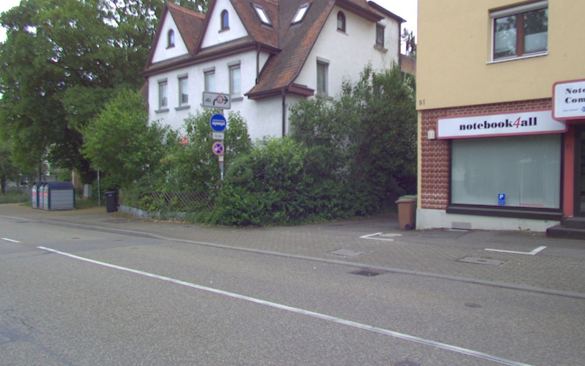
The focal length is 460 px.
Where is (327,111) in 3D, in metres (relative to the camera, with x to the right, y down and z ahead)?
(1.26, -2.46, 16.16)

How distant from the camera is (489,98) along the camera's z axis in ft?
39.2

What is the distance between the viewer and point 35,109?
95.2 ft

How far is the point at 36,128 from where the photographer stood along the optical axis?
98.2 ft

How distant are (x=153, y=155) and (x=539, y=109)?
49.5ft

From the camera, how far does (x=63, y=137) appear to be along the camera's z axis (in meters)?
30.6

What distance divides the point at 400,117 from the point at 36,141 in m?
24.0

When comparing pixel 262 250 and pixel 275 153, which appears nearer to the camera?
pixel 262 250

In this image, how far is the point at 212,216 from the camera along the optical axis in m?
15.4

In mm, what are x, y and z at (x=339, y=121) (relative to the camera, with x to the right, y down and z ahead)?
(1692, -2168, 16435)

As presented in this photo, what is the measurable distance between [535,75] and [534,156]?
78.0 inches

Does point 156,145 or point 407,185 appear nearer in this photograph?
point 156,145

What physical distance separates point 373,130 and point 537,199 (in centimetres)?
861

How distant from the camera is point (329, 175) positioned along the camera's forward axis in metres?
16.7

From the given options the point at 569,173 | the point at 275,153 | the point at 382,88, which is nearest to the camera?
the point at 569,173

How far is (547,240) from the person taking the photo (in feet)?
34.7

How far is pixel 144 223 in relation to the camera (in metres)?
18.2

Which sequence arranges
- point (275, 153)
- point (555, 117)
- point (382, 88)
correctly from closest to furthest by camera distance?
1. point (555, 117)
2. point (275, 153)
3. point (382, 88)

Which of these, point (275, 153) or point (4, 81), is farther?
point (4, 81)

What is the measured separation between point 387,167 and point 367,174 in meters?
0.90

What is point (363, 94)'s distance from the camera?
18.4 metres

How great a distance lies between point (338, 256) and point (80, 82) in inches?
1066

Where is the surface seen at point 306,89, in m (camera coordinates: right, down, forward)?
(0.56, -3.57, 17.87)
